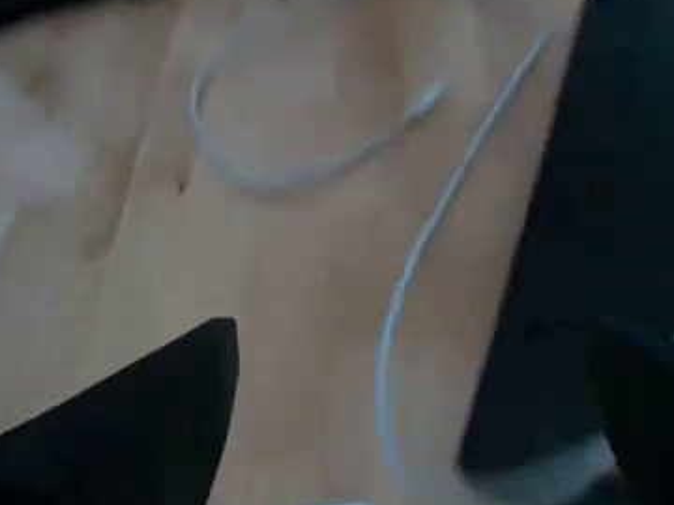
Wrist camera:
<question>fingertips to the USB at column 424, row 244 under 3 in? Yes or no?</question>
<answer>No.</answer>
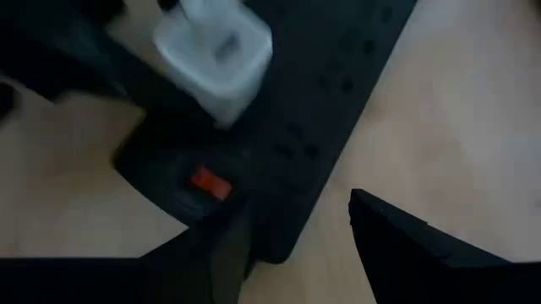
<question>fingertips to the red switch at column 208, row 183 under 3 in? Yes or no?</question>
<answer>Yes.</answer>
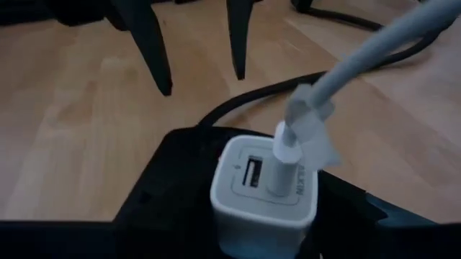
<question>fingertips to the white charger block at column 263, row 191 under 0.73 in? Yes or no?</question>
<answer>No.</answer>
